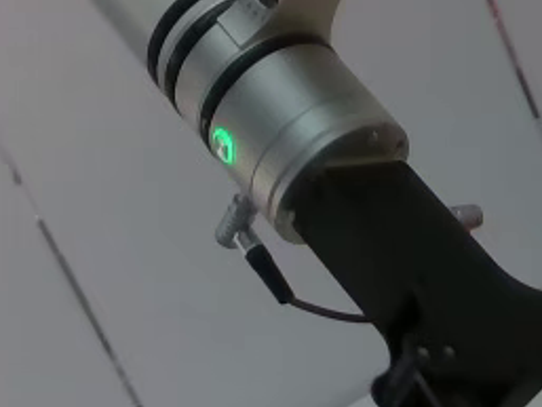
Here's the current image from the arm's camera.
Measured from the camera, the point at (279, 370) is 103.9 centimeters away.
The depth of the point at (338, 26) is 103.6 centimeters.
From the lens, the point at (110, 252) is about 100.6 centimeters away.
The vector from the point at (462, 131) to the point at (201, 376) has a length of 29.6 centimeters.
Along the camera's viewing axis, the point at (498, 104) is 107.4 centimeters out.
